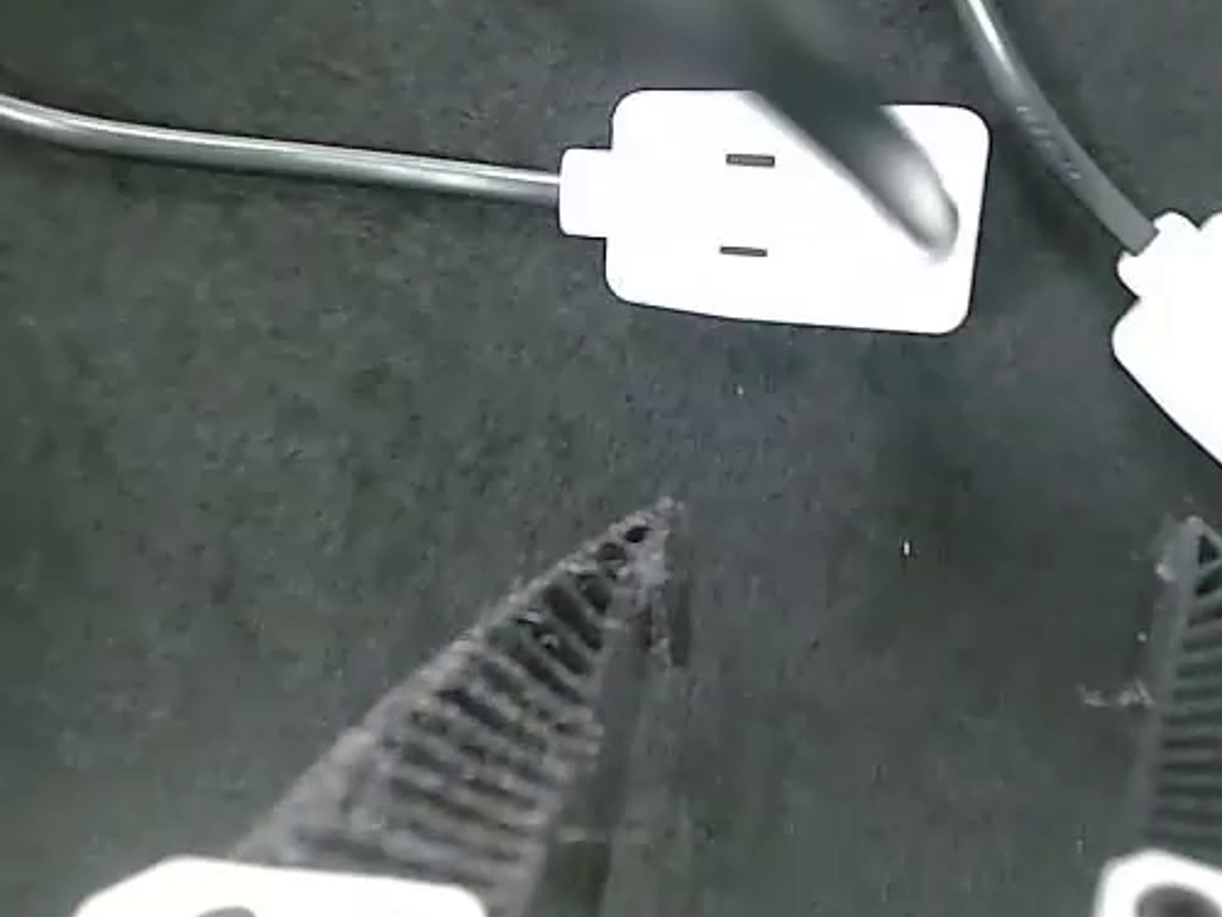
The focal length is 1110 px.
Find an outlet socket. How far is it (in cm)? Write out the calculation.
Pixel: (783, 216)
Endpoints: (561, 193), (978, 222)
Apparent size = sqrt((978 - 561)**2 + (222 - 193)**2) = 418 px
Actual size ~ 5.9 cm
Depth = focal length * actual size / apparent size = 1110 * 5.9 / 418 = 15.7 cm
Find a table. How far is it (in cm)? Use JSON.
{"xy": [248, 441], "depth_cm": 16.6}
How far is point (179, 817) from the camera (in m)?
0.176
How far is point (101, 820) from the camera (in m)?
0.175
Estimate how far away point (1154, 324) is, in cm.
16.6
